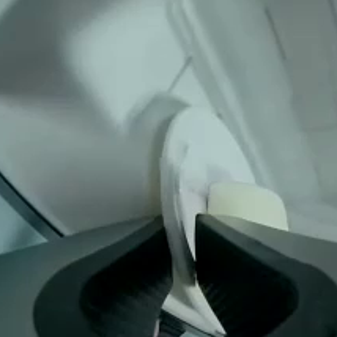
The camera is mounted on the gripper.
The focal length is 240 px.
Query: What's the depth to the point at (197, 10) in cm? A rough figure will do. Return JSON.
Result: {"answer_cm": 18}
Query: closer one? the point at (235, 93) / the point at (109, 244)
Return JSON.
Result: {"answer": "point at (109, 244)"}
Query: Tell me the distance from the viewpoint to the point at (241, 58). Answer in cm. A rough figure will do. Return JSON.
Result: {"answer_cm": 21}
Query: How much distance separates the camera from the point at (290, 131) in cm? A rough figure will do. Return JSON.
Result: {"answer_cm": 25}
